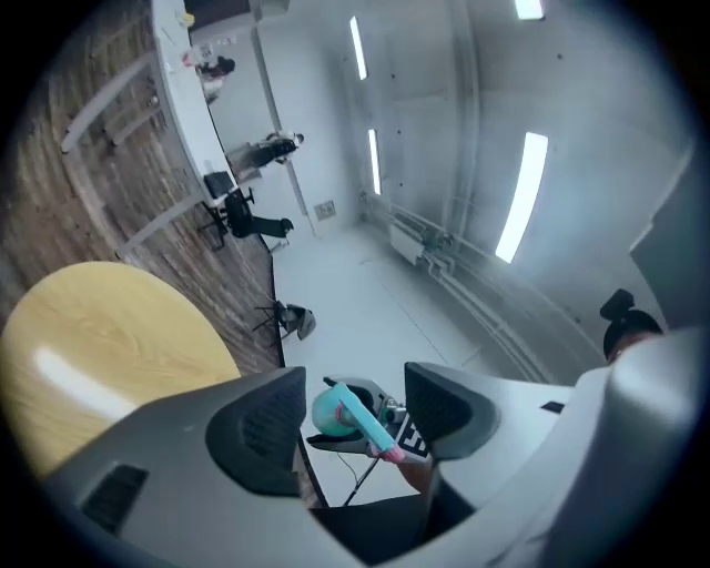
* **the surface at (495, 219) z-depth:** 204.2 cm
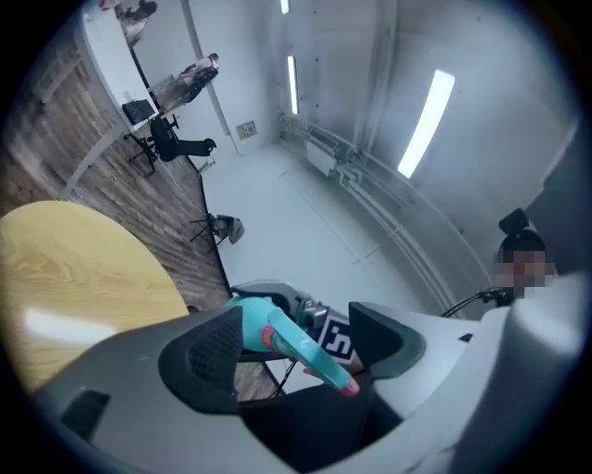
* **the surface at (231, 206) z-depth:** 311.9 cm
